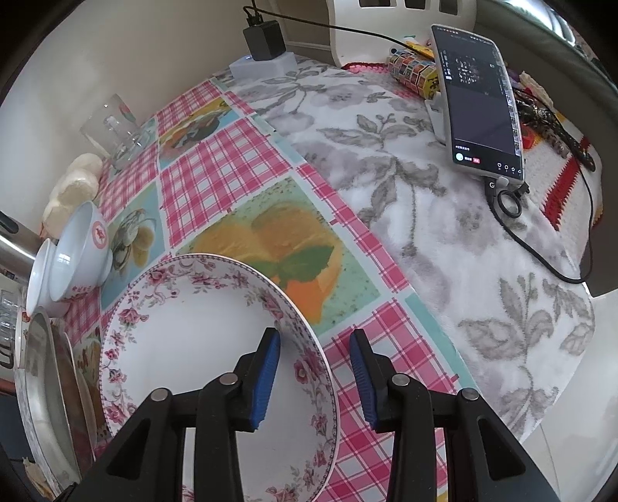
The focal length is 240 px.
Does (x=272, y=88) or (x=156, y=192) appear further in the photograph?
(x=272, y=88)

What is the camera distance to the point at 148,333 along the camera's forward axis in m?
0.144

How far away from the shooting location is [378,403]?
6.7cm

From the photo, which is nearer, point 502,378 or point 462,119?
point 502,378

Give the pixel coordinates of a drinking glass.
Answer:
(116,131)

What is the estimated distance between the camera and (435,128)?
0.174m

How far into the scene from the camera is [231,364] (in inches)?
5.15

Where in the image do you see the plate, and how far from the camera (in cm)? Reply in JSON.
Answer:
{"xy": [184, 339], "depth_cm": 14.2}

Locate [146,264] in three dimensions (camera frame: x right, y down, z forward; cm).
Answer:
(-15.2, -0.7, 17.7)

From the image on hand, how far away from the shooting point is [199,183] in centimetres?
19.8

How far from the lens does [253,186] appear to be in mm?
181

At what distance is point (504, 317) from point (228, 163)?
0.257 m

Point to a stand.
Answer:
(439, 121)

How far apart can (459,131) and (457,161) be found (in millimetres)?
27

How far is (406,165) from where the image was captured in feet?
0.534

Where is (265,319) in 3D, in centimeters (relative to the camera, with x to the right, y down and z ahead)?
(-2.7, 2.8, 13.3)

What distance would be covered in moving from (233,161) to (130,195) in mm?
157

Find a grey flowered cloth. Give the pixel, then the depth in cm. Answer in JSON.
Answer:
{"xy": [425, 232], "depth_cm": 14.3}

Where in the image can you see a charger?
(265, 39)

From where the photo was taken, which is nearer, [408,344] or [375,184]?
[408,344]

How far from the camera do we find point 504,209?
13.3 cm

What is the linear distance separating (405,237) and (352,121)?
134 mm
